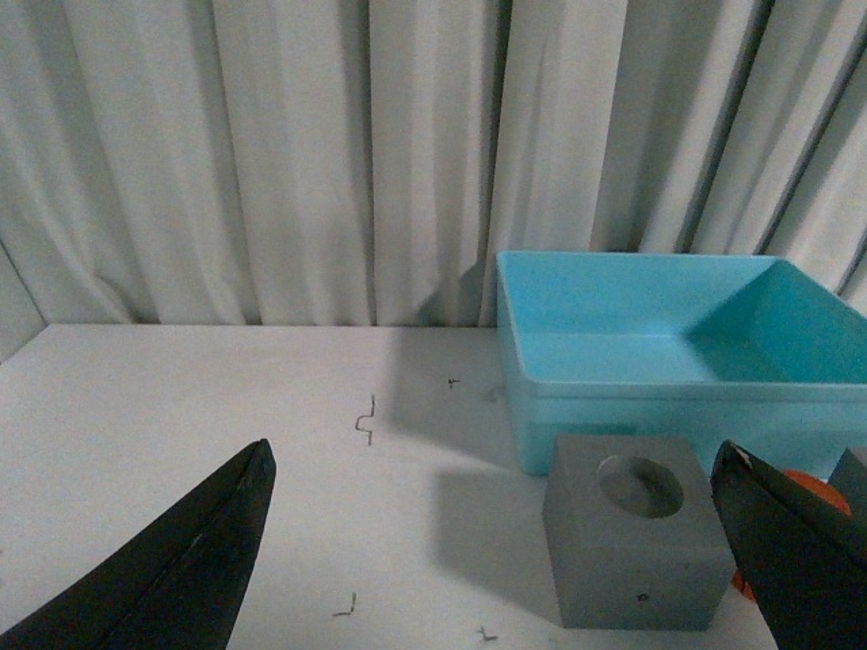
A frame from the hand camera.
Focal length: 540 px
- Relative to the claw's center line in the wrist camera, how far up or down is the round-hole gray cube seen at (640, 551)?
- Down by 17.8cm
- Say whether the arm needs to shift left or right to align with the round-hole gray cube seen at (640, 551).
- Right
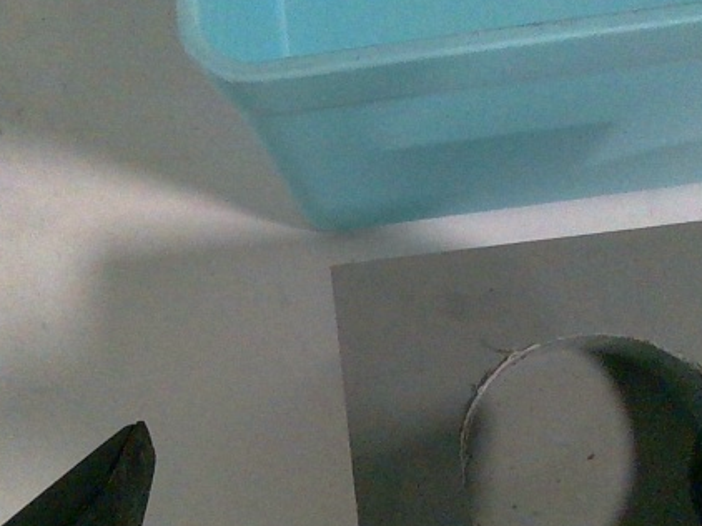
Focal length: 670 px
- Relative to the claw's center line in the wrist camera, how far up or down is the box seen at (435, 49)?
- Up by 4.8cm
